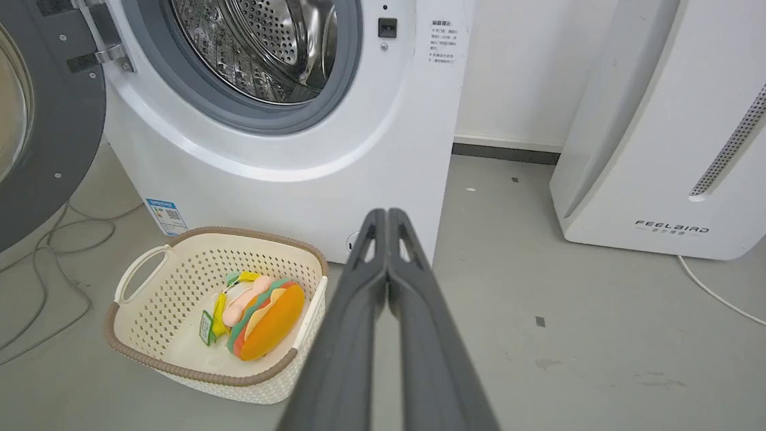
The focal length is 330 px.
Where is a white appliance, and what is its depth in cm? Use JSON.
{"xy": [281, 62], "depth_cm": 83.5}
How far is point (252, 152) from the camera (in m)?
0.56
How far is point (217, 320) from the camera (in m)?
0.56
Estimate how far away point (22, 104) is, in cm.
40.0
